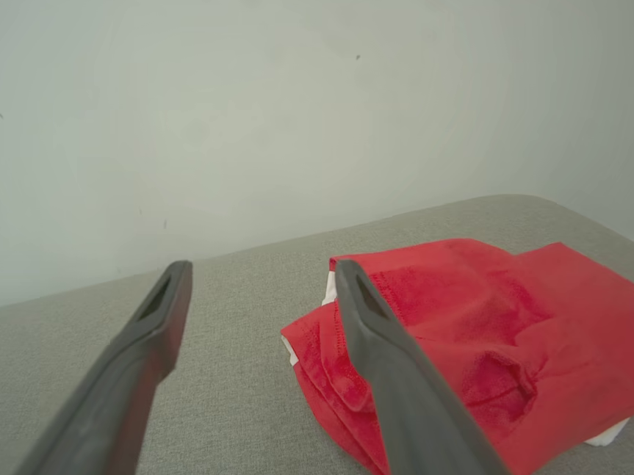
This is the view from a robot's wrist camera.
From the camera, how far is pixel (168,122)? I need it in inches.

21.3 in

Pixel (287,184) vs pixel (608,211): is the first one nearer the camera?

Yes

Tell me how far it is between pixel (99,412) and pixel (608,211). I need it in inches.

37.2 in

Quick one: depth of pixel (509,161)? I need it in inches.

26.5 in

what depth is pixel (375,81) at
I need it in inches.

22.5 in

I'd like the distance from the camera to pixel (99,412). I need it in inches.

2.3 in

